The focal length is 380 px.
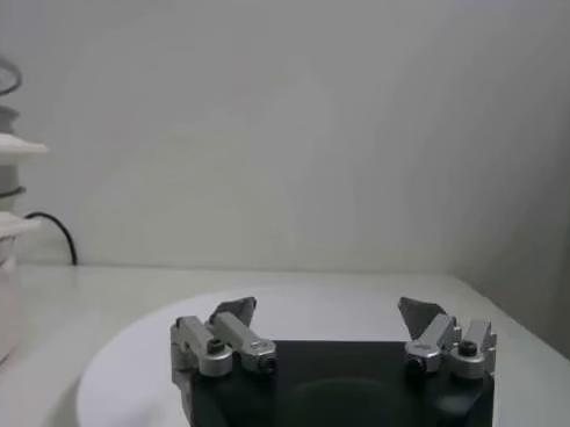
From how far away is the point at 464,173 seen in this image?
61.1 cm

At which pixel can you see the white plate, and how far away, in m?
(137, 347), 0.339 m

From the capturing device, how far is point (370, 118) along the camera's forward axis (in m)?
0.597

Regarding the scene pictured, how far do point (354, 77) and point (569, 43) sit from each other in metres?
0.349

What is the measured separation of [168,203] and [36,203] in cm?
20.8

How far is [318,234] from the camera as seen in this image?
63.1 centimetres

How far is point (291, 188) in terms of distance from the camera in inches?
24.30

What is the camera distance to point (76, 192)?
2.044 feet

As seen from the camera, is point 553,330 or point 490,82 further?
point 553,330

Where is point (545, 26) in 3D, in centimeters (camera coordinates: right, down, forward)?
(40.9, -29.5, 56.8)

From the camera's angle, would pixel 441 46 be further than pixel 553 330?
No

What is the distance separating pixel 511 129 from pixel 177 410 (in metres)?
0.618

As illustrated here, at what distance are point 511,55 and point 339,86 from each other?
0.916 feet

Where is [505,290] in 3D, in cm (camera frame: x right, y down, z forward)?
(39.1, 13.7, 64.4)

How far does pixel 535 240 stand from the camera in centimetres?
62.7

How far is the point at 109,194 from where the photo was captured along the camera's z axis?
0.623 metres

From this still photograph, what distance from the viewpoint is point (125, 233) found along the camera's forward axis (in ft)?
2.077
